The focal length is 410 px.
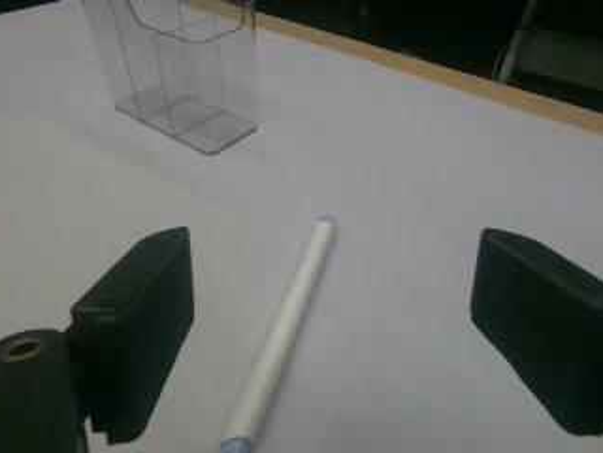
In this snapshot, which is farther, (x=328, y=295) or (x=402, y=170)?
(x=402, y=170)

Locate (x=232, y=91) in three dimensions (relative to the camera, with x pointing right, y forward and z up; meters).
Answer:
(-0.051, 0.302, 0.100)

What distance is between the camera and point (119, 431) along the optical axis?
2.62 inches

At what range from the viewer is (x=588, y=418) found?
0.228ft

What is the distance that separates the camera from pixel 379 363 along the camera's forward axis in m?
0.20

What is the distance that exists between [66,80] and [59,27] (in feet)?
0.55

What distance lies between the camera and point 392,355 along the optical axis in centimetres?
20.0

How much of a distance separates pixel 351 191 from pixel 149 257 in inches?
8.91

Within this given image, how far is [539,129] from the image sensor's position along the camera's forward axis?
14.88 inches

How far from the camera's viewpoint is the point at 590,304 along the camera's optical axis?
6.6 centimetres

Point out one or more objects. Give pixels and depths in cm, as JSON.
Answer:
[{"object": "pen", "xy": [283, 333], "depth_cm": 19.9}]

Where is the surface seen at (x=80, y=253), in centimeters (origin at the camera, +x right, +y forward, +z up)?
(-12.9, 23.3, -1.6)

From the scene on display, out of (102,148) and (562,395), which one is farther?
(102,148)

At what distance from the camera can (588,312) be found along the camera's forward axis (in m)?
0.07

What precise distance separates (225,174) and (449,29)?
1.90 m

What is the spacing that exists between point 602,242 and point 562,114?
0.23 metres

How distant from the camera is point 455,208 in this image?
28.6 centimetres
